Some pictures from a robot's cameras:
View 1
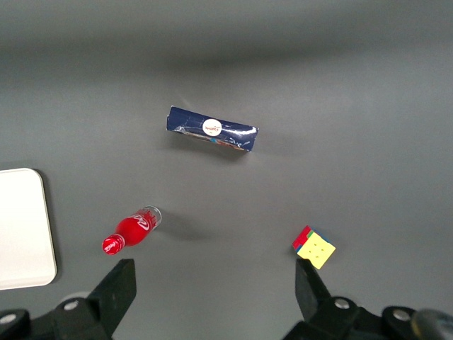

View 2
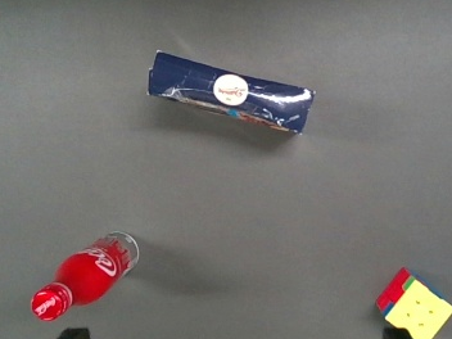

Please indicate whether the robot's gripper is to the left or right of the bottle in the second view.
right
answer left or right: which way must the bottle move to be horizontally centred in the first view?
right
